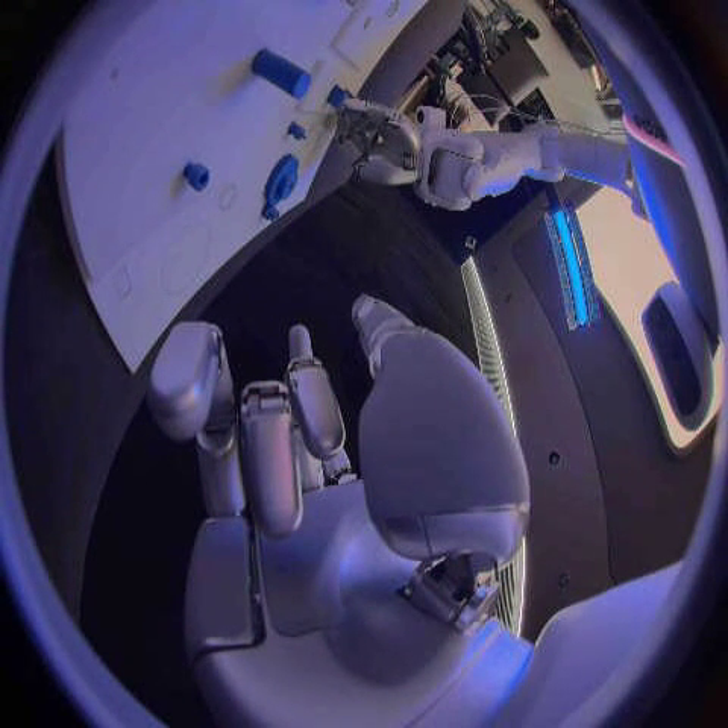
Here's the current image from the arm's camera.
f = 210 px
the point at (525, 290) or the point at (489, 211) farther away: The point at (489, 211).
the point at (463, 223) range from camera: 2.4m.
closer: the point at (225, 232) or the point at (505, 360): The point at (225, 232).
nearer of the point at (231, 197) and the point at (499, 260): The point at (231, 197).
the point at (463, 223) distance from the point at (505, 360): 1.7m.
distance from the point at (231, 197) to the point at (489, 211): 3.2m.
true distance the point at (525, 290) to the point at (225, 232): 2.3m.
